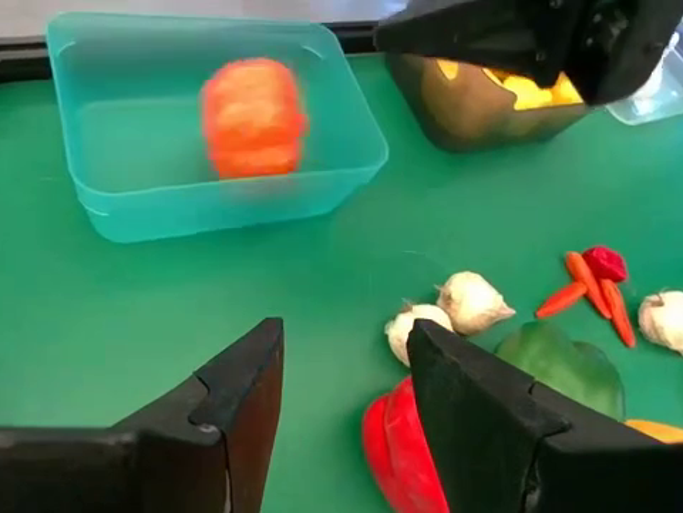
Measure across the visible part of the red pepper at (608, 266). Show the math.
Actual size ≈ 3.3 cm
Endpoints: (595, 247), (618, 281)
Apparent size = √((618 - 595)² + (281 - 247)²) = 41 px
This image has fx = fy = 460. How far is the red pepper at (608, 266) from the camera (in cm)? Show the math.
Distance = focal length · actual size / apparent size = 460 · 3.3 / 41 = 37.0 cm
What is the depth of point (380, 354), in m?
0.30
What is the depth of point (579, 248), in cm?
40.4
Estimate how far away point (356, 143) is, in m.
0.31
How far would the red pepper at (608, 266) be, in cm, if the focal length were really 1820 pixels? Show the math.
Distance = focal length · actual size / apparent size = 1820 · 3.3 / 41 = 146.5 cm
